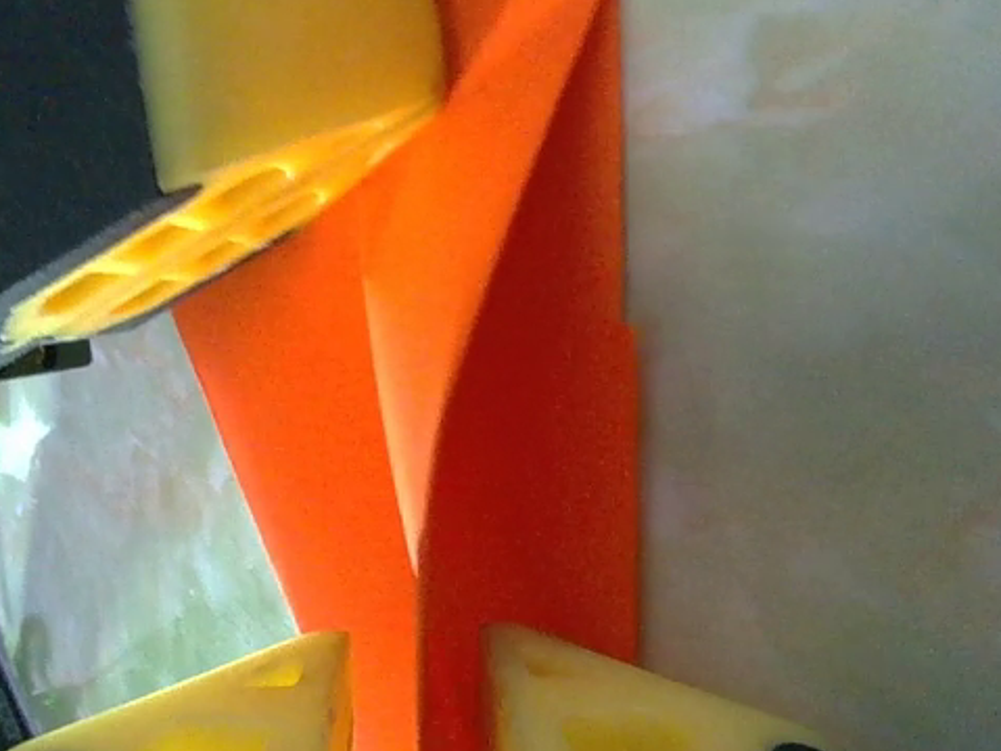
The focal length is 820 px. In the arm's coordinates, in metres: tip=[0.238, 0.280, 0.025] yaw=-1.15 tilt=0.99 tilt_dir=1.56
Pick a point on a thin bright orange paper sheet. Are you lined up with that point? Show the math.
Thin bright orange paper sheet: at (416, 369)
Going straight down, the gripper lands at: (465, 650)
Offset right in the picture: about -0.011 m
Offset up in the picture: about 0.034 m
Picture right, in the arm's axes = (cos(yaw), sin(yaw)) = (cos(-1.15), sin(-1.15)) = (0.408, -0.913)
Picture up, in the arm's axes = (-sin(yaw), cos(yaw)) = (0.913, 0.408)
Move = offset right * picture right + offset up * picture up = -0.011 * (0.408, -0.913) + 0.034 * (0.913, 0.408) = (0.027, 0.024) m
New position = tip + move = (0.238, 0.280) + (0.027, 0.024) = (0.265, 0.304) m
Distance to move = sqrt(0.027^2 + 0.024^2) = 0.036 m
Lined up (within 0.02 m)? 0.036 >= 0.02, so no
